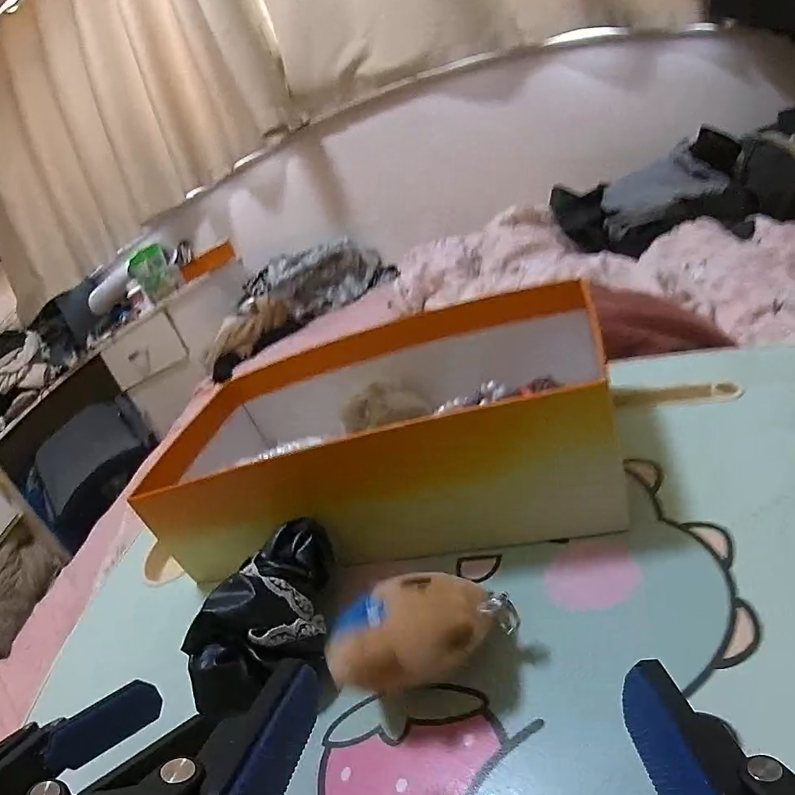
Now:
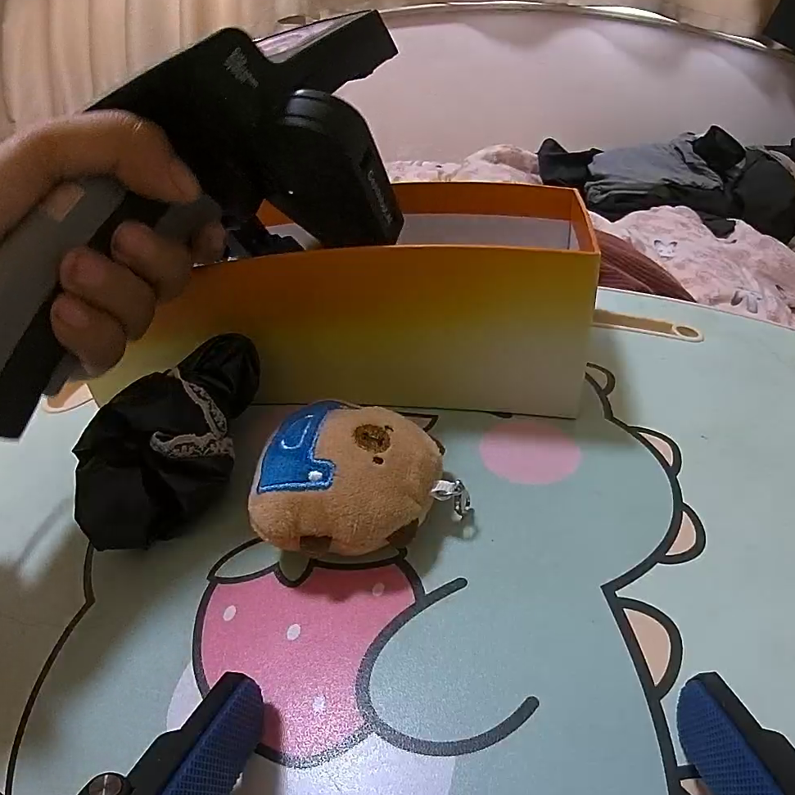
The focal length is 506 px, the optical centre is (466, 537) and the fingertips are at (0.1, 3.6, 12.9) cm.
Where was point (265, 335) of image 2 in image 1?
[327, 511]
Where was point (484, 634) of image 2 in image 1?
[562, 766]
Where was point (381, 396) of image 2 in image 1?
[446, 545]
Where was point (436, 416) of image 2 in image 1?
[500, 555]
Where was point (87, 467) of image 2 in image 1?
[196, 666]
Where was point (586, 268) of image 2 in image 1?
[600, 396]
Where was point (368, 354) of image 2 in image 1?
[424, 513]
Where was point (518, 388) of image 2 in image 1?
[567, 516]
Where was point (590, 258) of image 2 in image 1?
[601, 385]
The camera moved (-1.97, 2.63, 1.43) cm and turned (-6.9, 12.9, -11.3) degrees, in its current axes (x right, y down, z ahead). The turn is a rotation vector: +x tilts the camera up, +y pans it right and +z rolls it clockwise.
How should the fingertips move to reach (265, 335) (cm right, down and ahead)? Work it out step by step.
In image 1: (327, 511)
Lens distortion: too large to triangulate
Depth ≈ 16.8 cm
Right of the camera ≈ -7.5 cm
Down from the camera ≈ -7.6 cm
From the fingertips = (right, down, depth) - fingertips = (-7.5, -7.6, 16.8) - (0.1, 3.6, 12.9) = (-7.6, -11.2, 3.9) cm
Between the fingers? no
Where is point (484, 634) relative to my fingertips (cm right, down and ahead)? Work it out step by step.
In image 1: (562, 766)
Lens distortion: noticeable, but triangulation still works here
With the camera's turn undone = (562, 766) rotated by (6.9, -12.9, 11.3) degrees = (408, 697)
Disparity in x = 408 - 484 = -76 px
Pixels from centre = 408 - 466 = -58 px
Depth = (focal length × move right - pixels from centre × move ahead) / disparity = (506 × (-1.97) - (-58) × 1.43) / (-76) = (-996.82 - (-82.94)) / (-76) = -913.88 / (-76) = 12.0 cm
Right of the camera = (x - centre x) × depth / focal length = (484 - 466) × 12.0 / 506 = 0.4 cm
Down from the camera = (y - centre y) × depth / focal length = (634 - 537) × 12.0 / 506 = 2.3 cm
From the fingertips = (right, down, depth) - fingertips = (0.4, 2.3, 12.0) - (0.1, 3.6, 12.9) = (0.3, -1.3, -0.9) cm
Between the fingers? maybe
